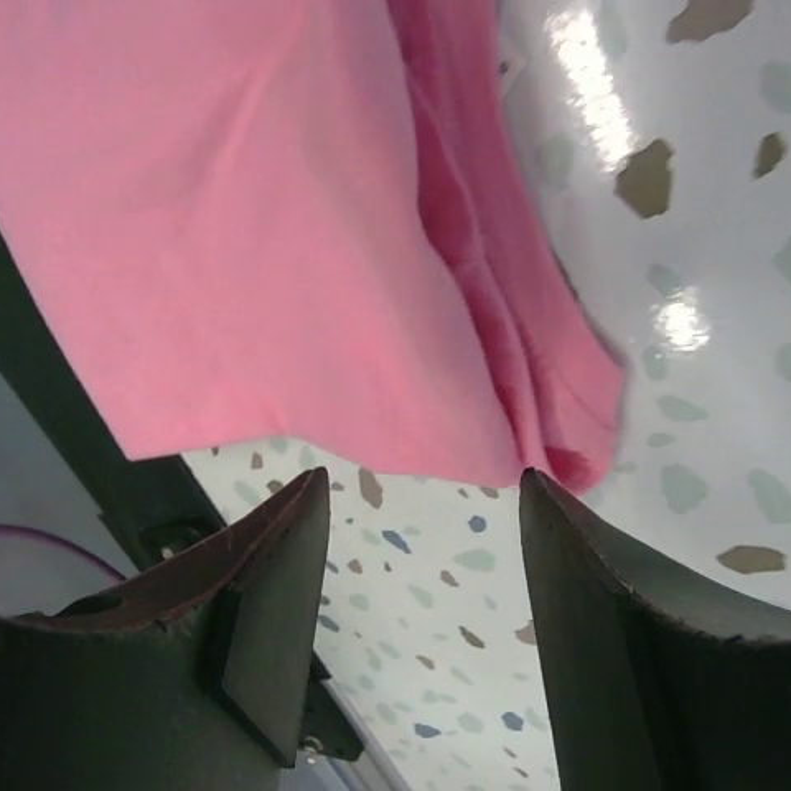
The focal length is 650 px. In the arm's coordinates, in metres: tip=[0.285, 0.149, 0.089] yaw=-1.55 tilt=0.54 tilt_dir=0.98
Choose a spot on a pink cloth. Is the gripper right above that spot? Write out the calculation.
Pink cloth: at (262, 210)
Going straight down, the gripper lands at: (519, 357)
Error right in the image ≈ -0.079 m
Error up in the image ≈ 0.039 m
Image right, in the arm's axes = (cos(yaw), sin(yaw)) = (cos(-1.55), sin(-1.55)) = (0.021, -1.000)
Image up, in the arm's axes = (-sin(yaw), cos(yaw)) = (1.000, 0.021)
Move = error right · image right + error up · image up = -0.079 · (0.021, -1.000) + 0.039 · (1.000, 0.021) = (0.037, 0.080) m
Goal = tip + move = (0.285, 0.149) + (0.037, 0.080) = (0.322, 0.229) m
Distance to move = √(0.037² + 0.080²) = 0.088 m
Lined up (within 0.02 m)? 0.088 ≥ 0.02, so no
